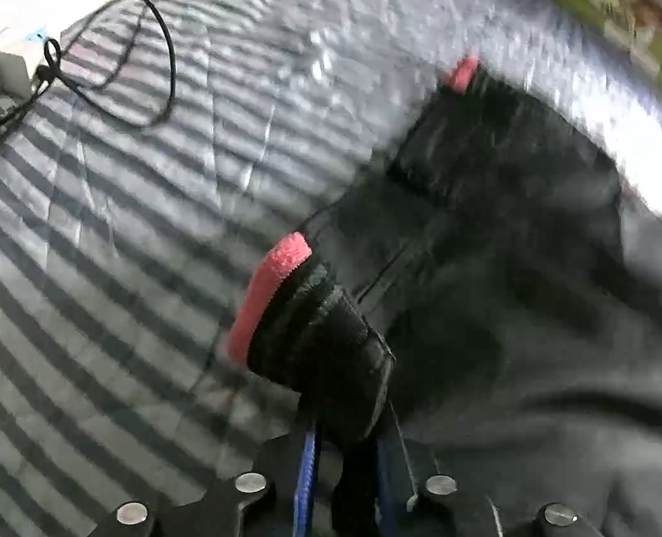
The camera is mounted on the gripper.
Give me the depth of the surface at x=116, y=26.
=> 0.29 m
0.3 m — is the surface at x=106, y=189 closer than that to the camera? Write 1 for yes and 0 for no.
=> 1
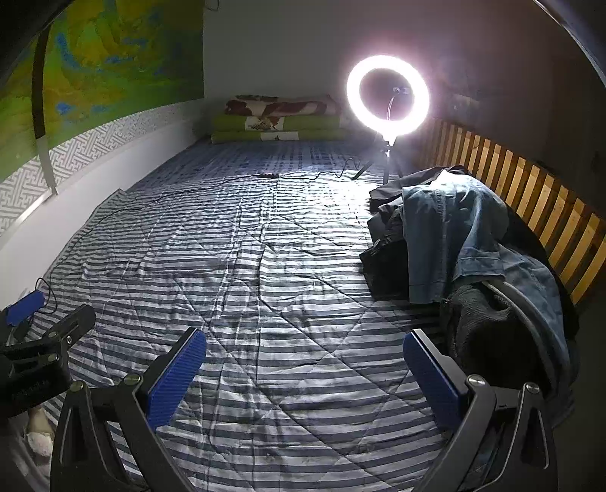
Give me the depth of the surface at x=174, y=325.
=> 0.33 m
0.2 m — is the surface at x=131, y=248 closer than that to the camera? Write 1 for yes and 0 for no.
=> 0
